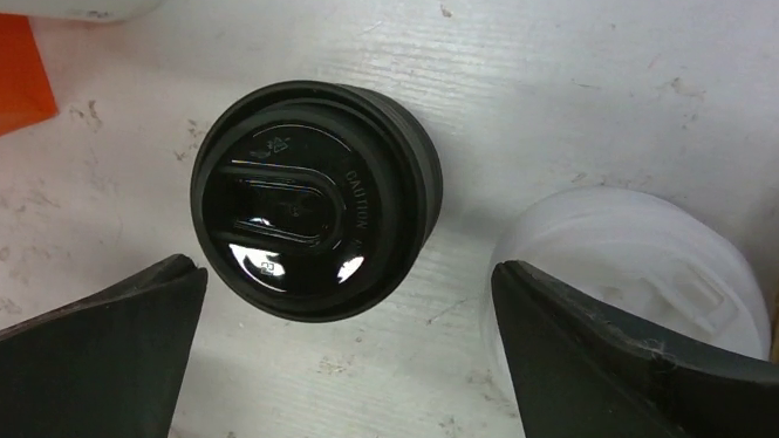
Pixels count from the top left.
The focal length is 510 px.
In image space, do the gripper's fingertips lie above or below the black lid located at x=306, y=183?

Below.

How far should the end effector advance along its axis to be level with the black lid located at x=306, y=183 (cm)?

3.3 cm.

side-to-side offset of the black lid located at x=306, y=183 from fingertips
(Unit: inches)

Left: 0.5 in.

